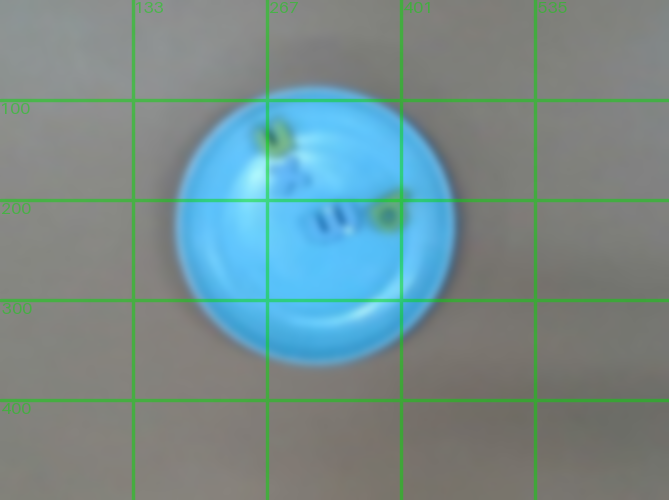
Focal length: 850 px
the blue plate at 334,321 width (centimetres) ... 20
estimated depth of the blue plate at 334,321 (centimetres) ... 64
